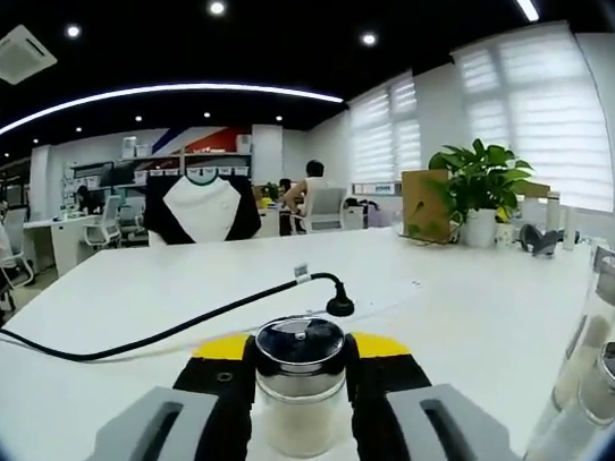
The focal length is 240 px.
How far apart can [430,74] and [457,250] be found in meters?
2.810

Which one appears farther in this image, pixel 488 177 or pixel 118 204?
pixel 118 204

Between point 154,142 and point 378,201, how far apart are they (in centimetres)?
458.8

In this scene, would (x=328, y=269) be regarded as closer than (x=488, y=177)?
Yes

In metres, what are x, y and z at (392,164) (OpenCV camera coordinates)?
(1.225, -0.950, 3.213)

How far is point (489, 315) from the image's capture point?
0.799ft

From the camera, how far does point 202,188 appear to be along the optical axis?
2.880 ft

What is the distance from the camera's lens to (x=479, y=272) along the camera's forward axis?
1.362 feet

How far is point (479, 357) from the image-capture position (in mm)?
169

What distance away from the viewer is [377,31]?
6.633 feet

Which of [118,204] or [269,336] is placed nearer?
[269,336]

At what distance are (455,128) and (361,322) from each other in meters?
2.732

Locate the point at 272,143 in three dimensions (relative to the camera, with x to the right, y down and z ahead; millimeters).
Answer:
(-749, -1904, 4926)

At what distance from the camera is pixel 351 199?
3403 millimetres

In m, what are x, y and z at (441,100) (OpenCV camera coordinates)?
(1.598, -1.538, 2.186)

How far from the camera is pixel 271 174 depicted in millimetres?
4918

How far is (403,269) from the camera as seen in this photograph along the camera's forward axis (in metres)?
0.480

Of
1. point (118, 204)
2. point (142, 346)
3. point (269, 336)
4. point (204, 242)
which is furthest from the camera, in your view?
point (118, 204)

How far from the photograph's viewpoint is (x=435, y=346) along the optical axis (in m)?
0.206

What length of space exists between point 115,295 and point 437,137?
9.952 feet

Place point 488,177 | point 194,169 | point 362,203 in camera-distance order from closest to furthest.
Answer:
point 488,177 < point 362,203 < point 194,169

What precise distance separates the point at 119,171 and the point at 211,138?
2421 millimetres

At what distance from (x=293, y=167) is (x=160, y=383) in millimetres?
5377
